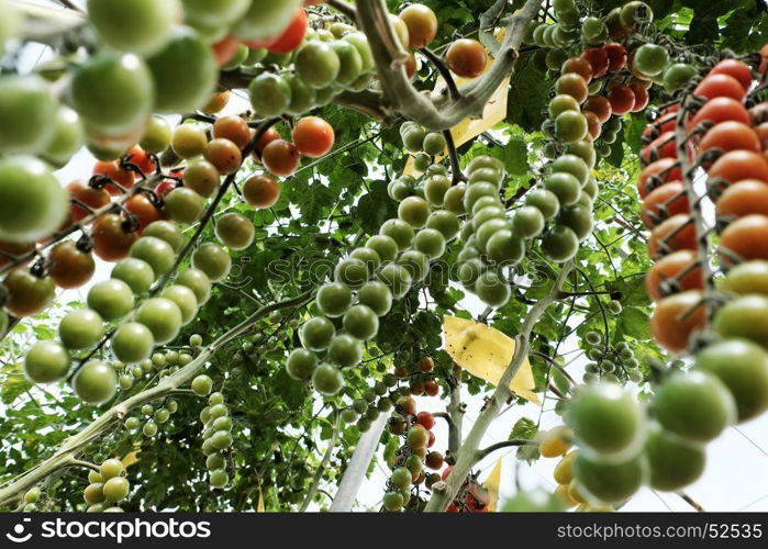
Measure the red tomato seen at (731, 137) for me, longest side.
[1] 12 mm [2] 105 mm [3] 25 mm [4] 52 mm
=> [3]
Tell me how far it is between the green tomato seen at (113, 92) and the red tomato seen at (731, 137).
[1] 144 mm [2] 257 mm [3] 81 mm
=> [2]
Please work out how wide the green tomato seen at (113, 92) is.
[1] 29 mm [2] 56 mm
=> [1]
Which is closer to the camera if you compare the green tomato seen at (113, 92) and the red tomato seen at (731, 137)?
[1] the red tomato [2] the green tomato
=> [2]
